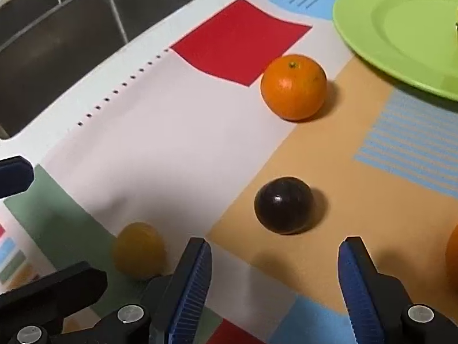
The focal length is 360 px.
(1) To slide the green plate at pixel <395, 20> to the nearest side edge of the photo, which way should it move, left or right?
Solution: Right
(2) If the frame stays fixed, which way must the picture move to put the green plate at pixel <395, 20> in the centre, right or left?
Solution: Left
